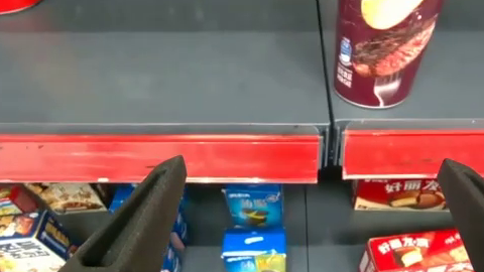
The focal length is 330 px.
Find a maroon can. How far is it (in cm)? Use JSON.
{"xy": [385, 23], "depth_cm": 21.5}
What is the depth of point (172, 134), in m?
0.261
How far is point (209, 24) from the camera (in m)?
0.344
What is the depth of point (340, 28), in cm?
23.8
